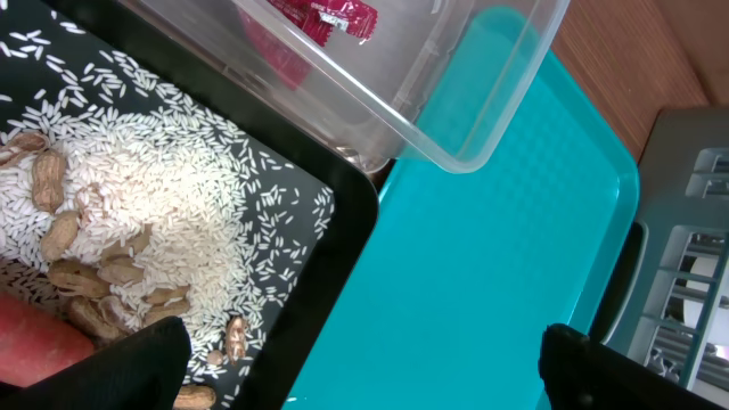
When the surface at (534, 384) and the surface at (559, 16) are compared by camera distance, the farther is the surface at (534, 384).
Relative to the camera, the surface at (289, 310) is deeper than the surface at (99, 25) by 2.5 in.
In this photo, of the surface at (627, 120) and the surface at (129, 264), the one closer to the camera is the surface at (129, 264).
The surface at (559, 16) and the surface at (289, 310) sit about 9.1 in from each other.
